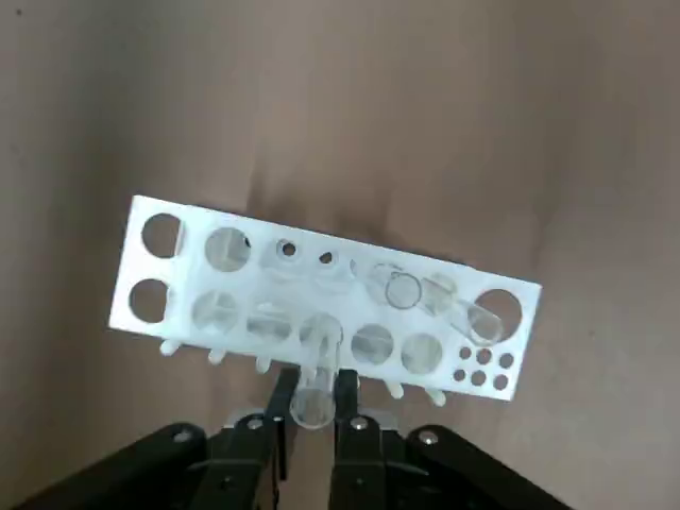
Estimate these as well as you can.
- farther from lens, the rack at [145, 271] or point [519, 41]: Point [519, 41].
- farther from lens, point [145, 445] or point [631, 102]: Point [631, 102].
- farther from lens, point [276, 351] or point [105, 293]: Point [105, 293].
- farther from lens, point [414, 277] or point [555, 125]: Point [555, 125].
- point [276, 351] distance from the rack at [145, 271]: 0.07 metres.
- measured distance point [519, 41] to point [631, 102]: 0.10 metres.
